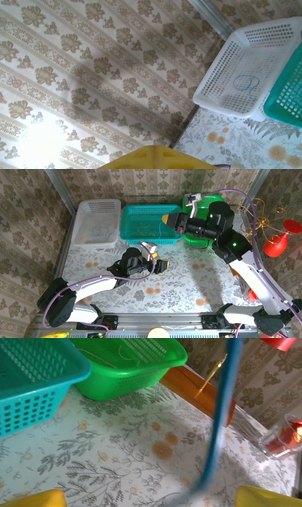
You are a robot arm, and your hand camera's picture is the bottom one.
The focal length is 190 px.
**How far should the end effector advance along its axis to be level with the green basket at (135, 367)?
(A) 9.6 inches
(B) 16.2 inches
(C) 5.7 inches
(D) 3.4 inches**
(A)

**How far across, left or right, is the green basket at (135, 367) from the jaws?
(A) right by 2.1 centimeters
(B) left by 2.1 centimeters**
(B)

